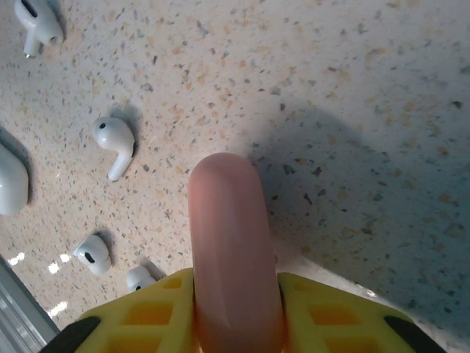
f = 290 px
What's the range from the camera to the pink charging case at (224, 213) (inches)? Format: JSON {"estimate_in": 2.8}
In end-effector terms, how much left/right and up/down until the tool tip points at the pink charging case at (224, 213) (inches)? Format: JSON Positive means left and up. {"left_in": 0.2, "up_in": 1.3}
